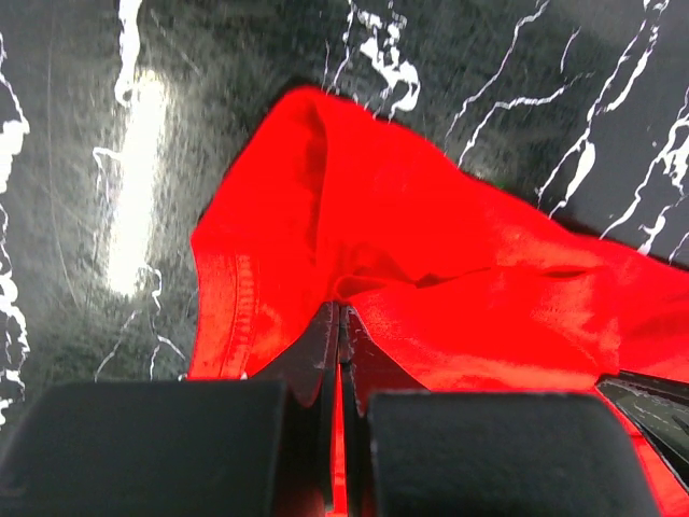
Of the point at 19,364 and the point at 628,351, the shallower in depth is the point at 19,364.
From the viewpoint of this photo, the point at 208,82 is 14.9 cm away.
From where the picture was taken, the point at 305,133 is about 15.9 cm away.
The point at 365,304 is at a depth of 18.2 cm.
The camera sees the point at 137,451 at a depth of 3.1 cm.
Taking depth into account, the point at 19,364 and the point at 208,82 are 14.7 cm apart.
